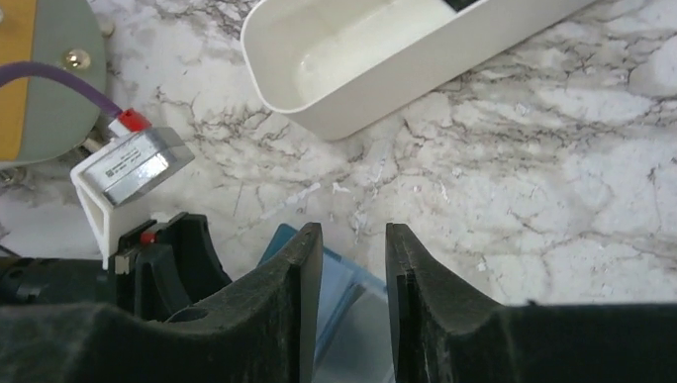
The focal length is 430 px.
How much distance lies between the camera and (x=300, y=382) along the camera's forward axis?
0.110 m

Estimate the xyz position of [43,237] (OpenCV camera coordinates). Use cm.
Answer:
(-31.8, 4.9, 49.0)

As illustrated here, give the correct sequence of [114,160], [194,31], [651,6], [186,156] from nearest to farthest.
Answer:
[114,160] → [186,156] → [651,6] → [194,31]

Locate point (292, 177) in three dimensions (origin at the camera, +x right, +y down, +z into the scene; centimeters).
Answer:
(-3.9, -1.2, 38.1)

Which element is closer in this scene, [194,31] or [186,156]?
[186,156]

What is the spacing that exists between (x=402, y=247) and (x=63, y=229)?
0.478 meters

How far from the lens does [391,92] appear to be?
0.321 m

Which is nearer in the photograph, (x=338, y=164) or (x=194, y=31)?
(x=338, y=164)

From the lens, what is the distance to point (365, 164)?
356mm

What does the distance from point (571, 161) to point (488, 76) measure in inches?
3.62

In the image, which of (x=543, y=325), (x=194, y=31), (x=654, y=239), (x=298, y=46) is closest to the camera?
(x=543, y=325)

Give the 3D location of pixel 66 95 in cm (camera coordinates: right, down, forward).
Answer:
(-25.9, -9.2, 42.7)

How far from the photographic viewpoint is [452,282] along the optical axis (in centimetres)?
9.1

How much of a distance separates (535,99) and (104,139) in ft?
1.430

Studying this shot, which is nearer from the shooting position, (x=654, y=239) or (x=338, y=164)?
(x=654, y=239)

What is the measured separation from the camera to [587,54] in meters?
0.302

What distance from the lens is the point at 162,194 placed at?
0.435m

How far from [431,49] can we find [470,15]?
34mm

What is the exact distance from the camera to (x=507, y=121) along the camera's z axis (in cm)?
31.7

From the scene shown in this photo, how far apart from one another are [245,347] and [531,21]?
0.313 m

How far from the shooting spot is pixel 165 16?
482 millimetres

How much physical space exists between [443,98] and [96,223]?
25.3cm

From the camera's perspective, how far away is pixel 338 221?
35.7 centimetres
